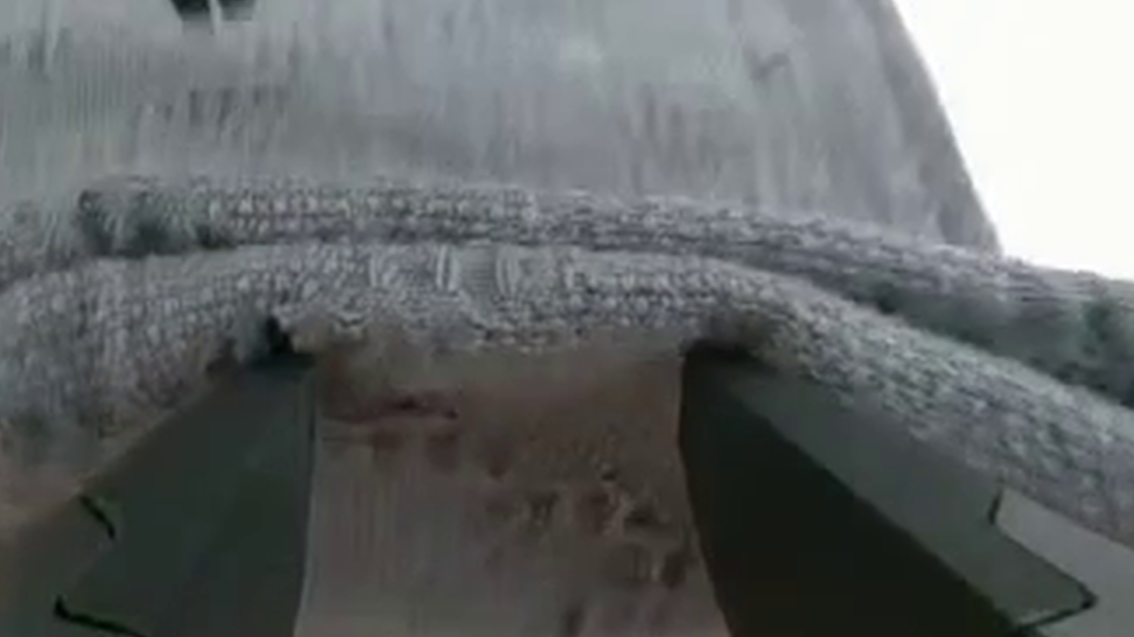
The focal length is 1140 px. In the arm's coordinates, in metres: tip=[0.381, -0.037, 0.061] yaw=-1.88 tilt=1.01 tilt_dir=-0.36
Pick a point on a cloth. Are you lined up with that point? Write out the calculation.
Cloth: at (442, 330)
Going straight down, the gripper lands at: (519, 400)
Gap right in the image ≈ -0.008 m
Gap up in the image ≈ 0.005 m
Image right, in the arm's axes = (cos(yaw), sin(yaw)) = (cos(-1.88), sin(-1.88)) = (-0.304, -0.953)
Image up, in the arm's axes = (-sin(yaw), cos(yaw)) = (0.953, -0.304)
Move = gap right · image right + gap up · image up = -0.008 · (-0.304, -0.953) + 0.005 · (0.953, -0.304) = (0.007, 0.006) m
Goal = tip + move = (0.381, -0.037) + (0.007, 0.006) = (0.388, -0.031) m
Length of the move = √(0.007² + 0.006²) = 0.009 m
Lined up (within 0.02 m)? 0.009 < 0.02, so yes
